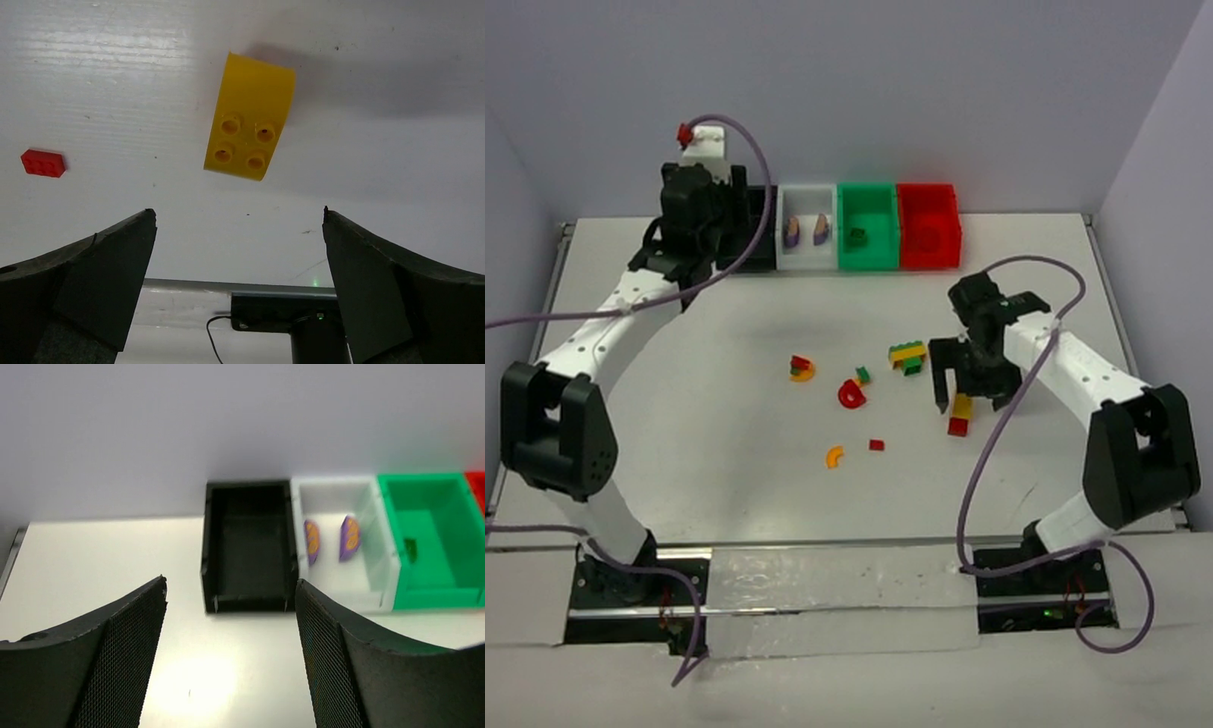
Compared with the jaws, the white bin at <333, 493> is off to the right.
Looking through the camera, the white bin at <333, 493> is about 439 millimeters away.
